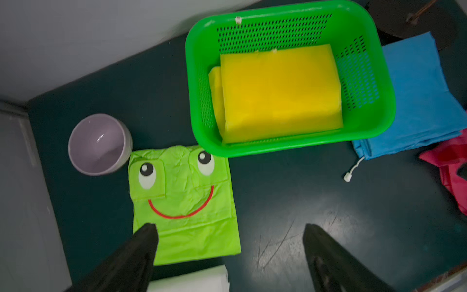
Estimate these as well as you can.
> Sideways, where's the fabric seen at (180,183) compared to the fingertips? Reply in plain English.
The sideways correction needed to align the end effector with the fabric seen at (180,183) is 11.1 cm to the left.
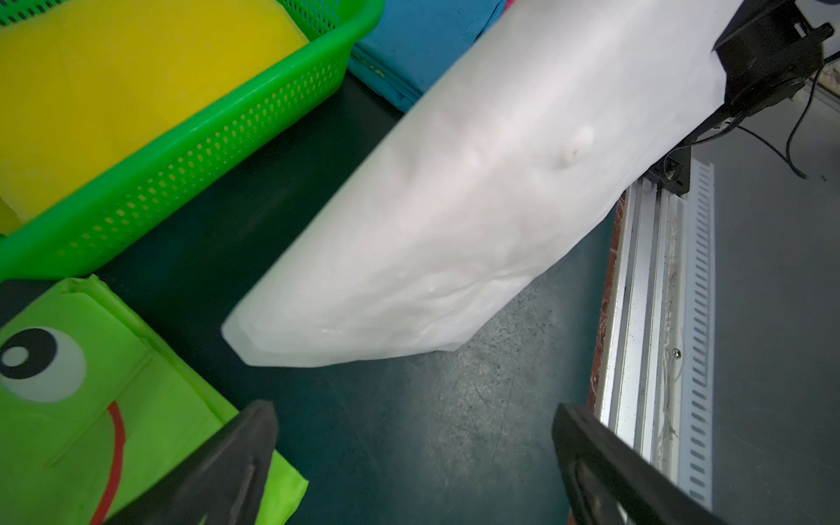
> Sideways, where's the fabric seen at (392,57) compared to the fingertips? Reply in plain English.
The sideways correction needed to align the end effector with the fabric seen at (392,57) is 2.6 cm to the left.
